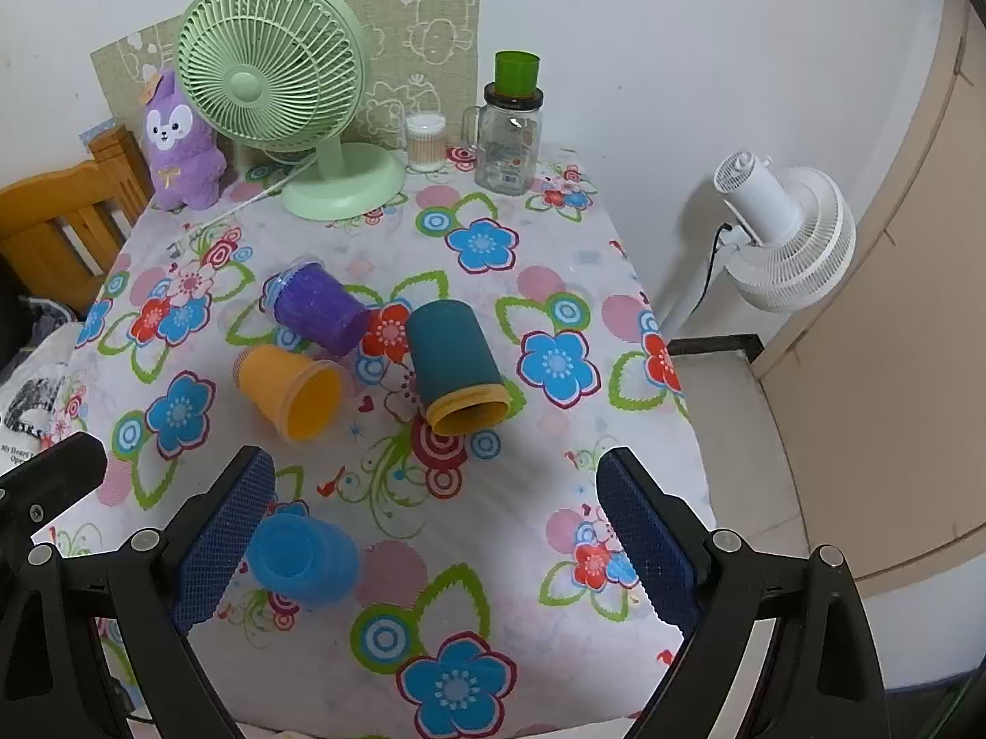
A scanner reads this picture one horizontal line at a time, beginning with the bottom line. Which of the purple cup at pixel (310, 303) or the purple plush toy does it reach first?
A: the purple cup
B: the purple plush toy
A: the purple cup
If the picture loses rows of pixels from its top, does the purple cup at pixel (310, 303) outlast the blue plastic cup at pixel (302, 557)?
A: no
B: yes
A: no
Which fits the blank to make this false, farther from or closer to: 'the purple plush toy is ___ the camera than the blue plastic cup at pixel (302, 557)'?
A: farther from
B: closer to
B: closer to
With a dark bar growing down from the image's top, would the orange cup at pixel (294, 390) stay uncovered longer than the purple plush toy?
A: no
B: yes
B: yes
